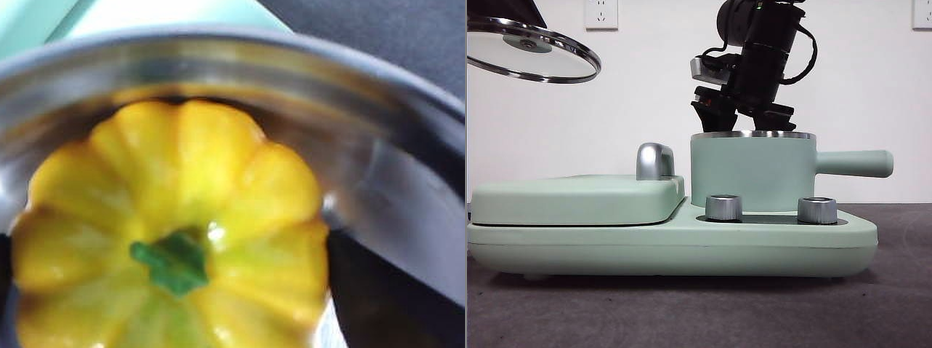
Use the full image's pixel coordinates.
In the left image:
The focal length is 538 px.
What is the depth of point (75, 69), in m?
0.12
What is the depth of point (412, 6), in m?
0.22
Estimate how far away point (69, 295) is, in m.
0.10
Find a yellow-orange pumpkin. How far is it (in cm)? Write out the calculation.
Pixel: (171, 255)
Opposite edges: (13, 255), (325, 255)
Size in the image = 325 - 13 = 312 px
Physical size ~ 6.2 cm
Depth = focal length * physical size / size in the image = 538 * 6.2 / 312 = 10.7 cm
